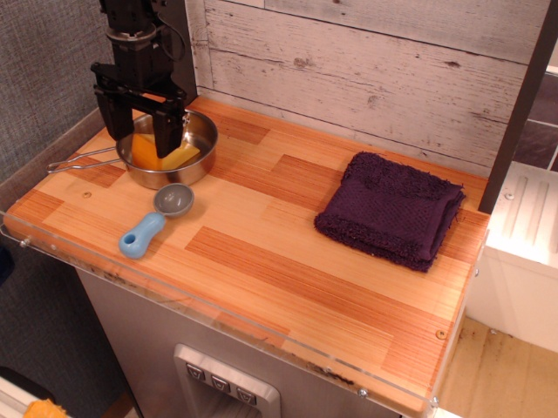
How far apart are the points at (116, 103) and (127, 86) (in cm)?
4.1
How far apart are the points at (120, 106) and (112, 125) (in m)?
0.022
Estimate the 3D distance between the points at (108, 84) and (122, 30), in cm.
6.9
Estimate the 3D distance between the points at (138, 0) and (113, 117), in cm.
12.2
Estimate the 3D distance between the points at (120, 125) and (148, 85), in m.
0.069
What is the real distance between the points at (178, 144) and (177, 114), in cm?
4.6
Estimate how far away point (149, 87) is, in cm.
45.5
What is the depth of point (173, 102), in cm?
46.0
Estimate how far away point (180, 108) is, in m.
0.456
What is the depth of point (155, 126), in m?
0.466
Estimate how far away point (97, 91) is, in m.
0.478
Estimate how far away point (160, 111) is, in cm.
45.4
